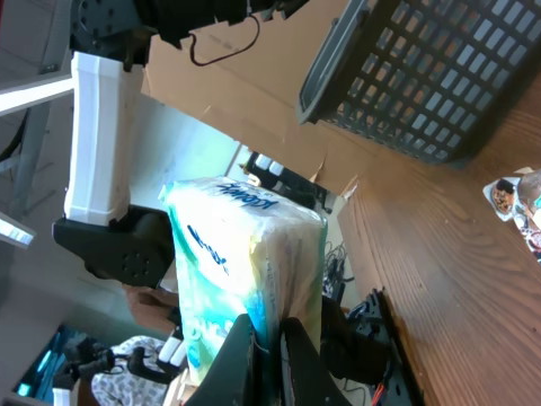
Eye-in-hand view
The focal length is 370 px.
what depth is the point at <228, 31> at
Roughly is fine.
The point at <228, 31> sits about 33 inches away.
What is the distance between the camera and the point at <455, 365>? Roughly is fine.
It's roughly 17 inches from the lens.
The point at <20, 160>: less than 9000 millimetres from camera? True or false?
true
